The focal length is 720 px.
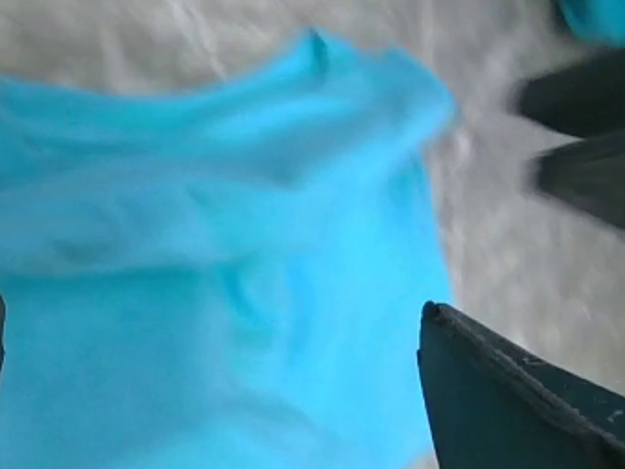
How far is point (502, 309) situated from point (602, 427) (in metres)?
0.389

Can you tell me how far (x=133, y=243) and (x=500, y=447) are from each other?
177 mm

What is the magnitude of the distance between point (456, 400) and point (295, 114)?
0.699 feet

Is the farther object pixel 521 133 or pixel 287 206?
pixel 521 133

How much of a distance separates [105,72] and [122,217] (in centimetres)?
6.3

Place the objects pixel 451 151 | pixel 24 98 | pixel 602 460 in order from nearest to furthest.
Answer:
pixel 602 460, pixel 24 98, pixel 451 151

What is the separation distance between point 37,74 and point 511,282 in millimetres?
325

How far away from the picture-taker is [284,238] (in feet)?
1.028

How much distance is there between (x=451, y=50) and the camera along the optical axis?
1.388ft

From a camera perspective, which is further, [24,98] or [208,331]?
[208,331]

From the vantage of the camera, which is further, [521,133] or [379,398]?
[521,133]

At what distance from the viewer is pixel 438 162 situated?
0.417 m

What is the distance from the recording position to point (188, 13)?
300 millimetres

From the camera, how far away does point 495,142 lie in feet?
1.491

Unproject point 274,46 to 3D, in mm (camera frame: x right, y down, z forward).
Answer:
(-18, -87, 333)

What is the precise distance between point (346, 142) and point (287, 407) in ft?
0.407

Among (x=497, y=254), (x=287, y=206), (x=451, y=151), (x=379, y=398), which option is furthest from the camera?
(x=497, y=254)

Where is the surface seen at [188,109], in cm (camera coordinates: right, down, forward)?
(-5.2, -5.2, 29.8)

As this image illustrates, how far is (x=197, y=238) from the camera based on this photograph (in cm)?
27.6

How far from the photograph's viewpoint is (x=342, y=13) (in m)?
0.363

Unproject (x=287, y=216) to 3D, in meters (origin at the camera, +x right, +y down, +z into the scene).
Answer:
(-0.011, -0.008, 0.311)

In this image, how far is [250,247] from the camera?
29.7 centimetres

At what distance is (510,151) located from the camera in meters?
0.465
